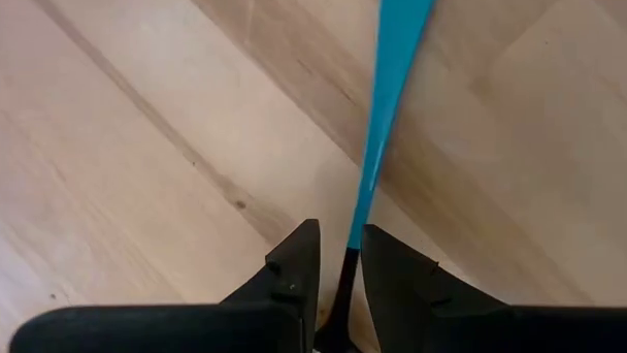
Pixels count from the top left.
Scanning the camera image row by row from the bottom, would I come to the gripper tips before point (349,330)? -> no
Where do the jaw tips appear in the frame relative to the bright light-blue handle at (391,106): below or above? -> below
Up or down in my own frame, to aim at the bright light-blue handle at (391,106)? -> up
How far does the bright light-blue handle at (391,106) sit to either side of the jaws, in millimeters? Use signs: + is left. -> -16
